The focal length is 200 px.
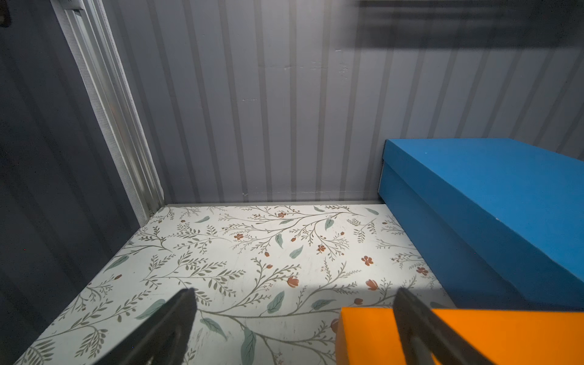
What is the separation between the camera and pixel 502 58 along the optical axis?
1.189 ft

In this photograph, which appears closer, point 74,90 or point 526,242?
point 526,242

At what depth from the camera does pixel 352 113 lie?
1.316 feet

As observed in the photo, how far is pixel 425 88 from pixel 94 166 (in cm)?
60.3

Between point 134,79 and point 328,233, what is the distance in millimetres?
437

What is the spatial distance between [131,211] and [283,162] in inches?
13.04

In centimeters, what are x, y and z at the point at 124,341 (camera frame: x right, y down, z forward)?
(-5.3, 4.7, 6.4)

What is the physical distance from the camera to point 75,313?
245 mm

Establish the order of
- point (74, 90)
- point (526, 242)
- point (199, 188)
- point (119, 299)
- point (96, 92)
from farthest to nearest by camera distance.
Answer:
1. point (199, 188)
2. point (96, 92)
3. point (74, 90)
4. point (119, 299)
5. point (526, 242)

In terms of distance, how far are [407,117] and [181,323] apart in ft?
1.50

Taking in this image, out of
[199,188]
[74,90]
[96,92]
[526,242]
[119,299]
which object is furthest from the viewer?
[199,188]

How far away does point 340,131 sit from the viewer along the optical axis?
1.364ft

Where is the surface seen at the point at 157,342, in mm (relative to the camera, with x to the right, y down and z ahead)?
(-46, 52, 71)

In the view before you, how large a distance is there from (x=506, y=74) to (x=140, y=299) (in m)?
0.68

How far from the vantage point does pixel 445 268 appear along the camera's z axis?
264 millimetres

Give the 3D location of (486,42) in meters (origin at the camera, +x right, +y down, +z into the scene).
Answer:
(0.337, -0.227, 0.352)

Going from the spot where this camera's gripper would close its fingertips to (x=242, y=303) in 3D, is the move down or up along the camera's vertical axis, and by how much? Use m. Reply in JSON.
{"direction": "down", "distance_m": 0.090}

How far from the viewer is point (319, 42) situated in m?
0.35

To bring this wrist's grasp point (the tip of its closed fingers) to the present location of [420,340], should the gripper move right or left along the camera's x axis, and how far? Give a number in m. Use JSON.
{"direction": "right", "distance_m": 0.049}

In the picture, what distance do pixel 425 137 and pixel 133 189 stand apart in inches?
24.06

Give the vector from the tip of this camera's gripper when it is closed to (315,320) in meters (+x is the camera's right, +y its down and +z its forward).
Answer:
(0.028, 0.098, 0.140)

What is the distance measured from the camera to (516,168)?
0.954 ft

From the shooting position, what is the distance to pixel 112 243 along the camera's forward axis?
0.38 metres

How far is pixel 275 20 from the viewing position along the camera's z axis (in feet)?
1.10

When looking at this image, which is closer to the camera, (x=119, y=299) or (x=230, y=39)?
(x=119, y=299)

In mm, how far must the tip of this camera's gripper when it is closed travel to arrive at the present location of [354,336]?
49

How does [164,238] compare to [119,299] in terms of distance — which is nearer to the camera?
[119,299]
